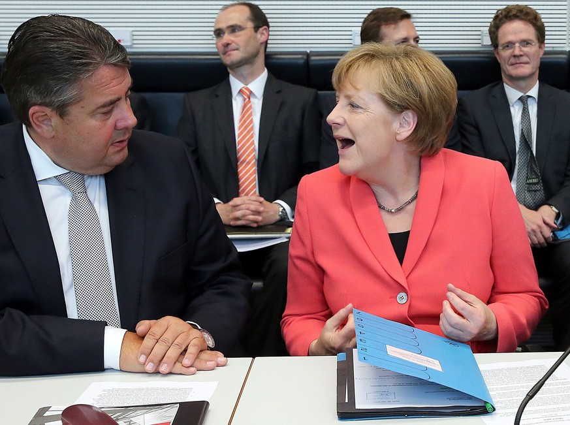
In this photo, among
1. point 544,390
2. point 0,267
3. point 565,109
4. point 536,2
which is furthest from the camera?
point 536,2

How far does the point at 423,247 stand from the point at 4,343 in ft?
3.13

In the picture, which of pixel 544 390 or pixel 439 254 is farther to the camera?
pixel 439 254

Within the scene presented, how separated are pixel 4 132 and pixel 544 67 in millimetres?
2740

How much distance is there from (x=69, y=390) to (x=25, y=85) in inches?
29.5

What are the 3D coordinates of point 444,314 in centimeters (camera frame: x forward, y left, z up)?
(127, -33, -21)

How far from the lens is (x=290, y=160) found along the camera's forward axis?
10.3 ft

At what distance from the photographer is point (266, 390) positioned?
3.68ft

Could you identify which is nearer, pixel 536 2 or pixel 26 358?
pixel 26 358

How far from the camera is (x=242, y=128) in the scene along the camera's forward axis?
320cm

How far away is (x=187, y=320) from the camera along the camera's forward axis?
5.09ft

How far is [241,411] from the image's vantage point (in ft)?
3.47

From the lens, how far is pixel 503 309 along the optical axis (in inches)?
56.2

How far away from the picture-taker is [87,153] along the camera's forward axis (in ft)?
5.00

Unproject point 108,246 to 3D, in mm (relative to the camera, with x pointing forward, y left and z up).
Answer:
(1555, 441, -85)

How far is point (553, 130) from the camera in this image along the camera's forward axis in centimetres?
303

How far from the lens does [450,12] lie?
12.1 ft

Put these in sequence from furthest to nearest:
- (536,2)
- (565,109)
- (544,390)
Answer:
(536,2) → (565,109) → (544,390)

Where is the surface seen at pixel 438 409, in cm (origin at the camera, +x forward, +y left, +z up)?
(101, -25, -32)

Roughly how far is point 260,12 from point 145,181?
2059 mm

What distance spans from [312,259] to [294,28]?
94.9 inches

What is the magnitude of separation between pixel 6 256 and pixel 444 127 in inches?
44.0

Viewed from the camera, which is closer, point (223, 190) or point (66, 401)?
point (66, 401)
